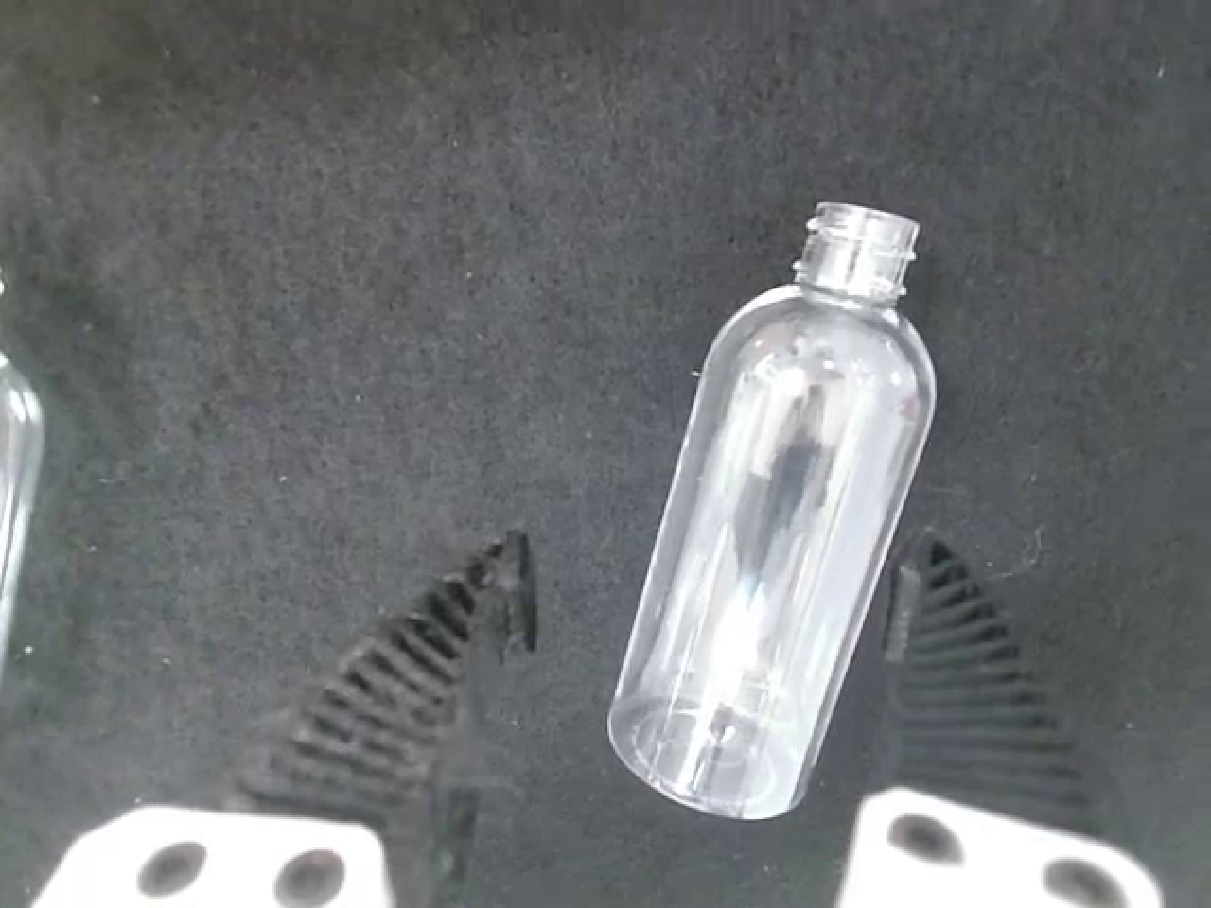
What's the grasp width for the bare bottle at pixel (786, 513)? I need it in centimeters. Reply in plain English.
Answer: It measures about 4.0 centimeters.
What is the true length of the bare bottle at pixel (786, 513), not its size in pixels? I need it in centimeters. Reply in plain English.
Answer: Roughly 10.7 centimeters.
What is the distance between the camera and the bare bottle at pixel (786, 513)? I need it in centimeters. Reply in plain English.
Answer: Its depth is about 14.6 centimeters.
